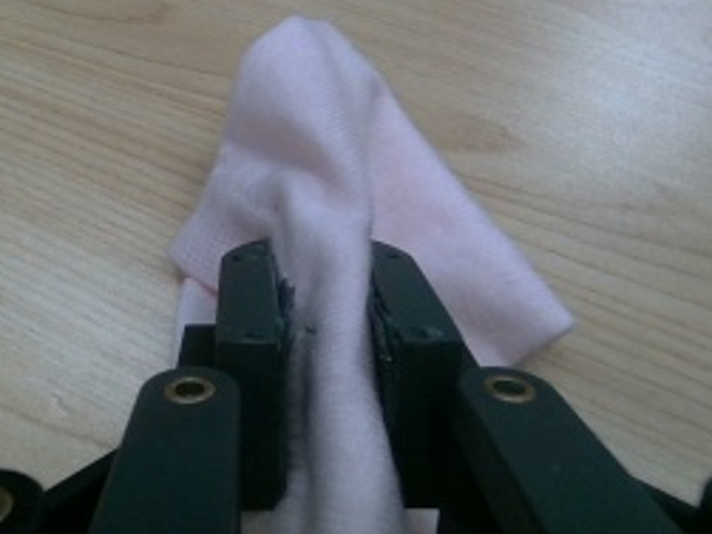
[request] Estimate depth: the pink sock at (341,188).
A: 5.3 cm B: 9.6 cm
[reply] B: 9.6 cm
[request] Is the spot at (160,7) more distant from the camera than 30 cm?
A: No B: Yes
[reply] A: No
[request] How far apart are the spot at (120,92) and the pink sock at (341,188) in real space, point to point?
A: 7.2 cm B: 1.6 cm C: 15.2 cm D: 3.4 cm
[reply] A: 7.2 cm
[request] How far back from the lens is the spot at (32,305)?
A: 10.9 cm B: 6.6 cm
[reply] A: 10.9 cm
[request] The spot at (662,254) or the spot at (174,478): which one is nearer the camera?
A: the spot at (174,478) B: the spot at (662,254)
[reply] A: the spot at (174,478)
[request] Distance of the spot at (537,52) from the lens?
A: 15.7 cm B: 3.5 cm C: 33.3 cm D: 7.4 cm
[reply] A: 15.7 cm
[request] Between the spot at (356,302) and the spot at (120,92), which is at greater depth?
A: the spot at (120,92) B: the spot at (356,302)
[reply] A: the spot at (120,92)
